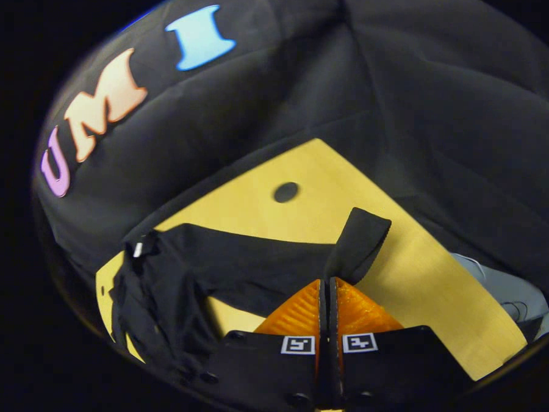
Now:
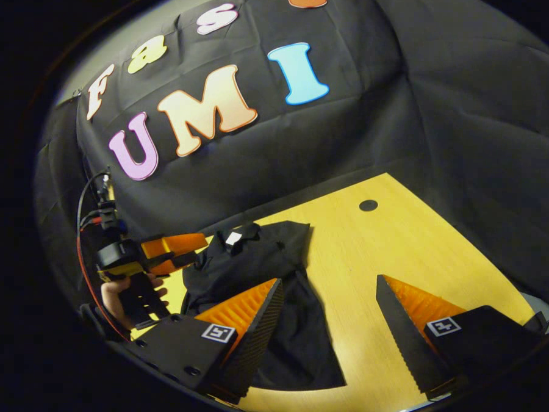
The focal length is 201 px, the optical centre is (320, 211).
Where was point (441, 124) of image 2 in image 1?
[393, 73]
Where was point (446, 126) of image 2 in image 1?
[400, 76]
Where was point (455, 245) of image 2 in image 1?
[433, 260]
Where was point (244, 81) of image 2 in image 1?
[137, 60]
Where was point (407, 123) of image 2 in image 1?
[346, 75]
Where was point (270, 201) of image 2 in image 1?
[180, 193]
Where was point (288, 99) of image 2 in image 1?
[181, 64]
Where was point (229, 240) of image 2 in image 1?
[136, 255]
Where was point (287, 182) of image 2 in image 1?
[194, 167]
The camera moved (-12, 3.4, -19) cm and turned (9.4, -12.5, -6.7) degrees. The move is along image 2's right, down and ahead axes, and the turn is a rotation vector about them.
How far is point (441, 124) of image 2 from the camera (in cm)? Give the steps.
In image 1: (393, 73)
Lens distortion: too large to triangulate
Depth ≈ 65.6 cm
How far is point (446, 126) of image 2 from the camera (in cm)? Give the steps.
In image 1: (400, 76)
Lens distortion: too large to triangulate
Depth ≈ 64.0 cm
